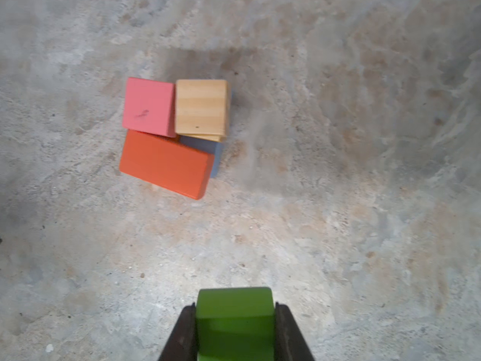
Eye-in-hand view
To shift a zoomed-in viewing window from the green block at pixel (x=235, y=313) over to the pink block at pixel (x=149, y=95), would the window move right or left? left
If a sensor reports each object's distance from the lens in meters, which reading would be lower, the green block at pixel (x=235, y=313) or the pink block at pixel (x=149, y=95)? the green block
If a radar at the camera scanned the scene, which of the green block at pixel (x=235, y=313) or the pink block at pixel (x=149, y=95) would give the shorter echo delay? the green block
If the arms must not cross, with one working from the image's left and the other from its right, which object goes to the right arm, the pink block at pixel (x=149, y=95) or the green block at pixel (x=235, y=313)? the green block
